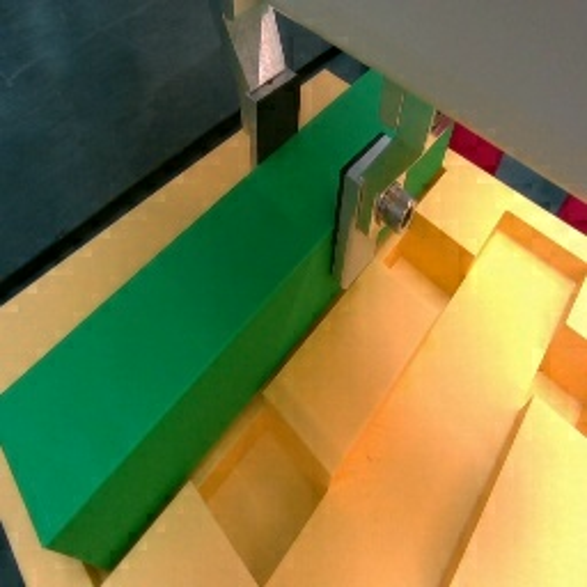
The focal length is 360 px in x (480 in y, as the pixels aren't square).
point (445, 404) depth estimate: 139 millimeters
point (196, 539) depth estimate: 108 millimeters
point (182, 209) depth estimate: 173 millimeters
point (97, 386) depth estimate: 94 millimeters
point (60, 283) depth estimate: 152 millimeters
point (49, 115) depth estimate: 225 millimeters
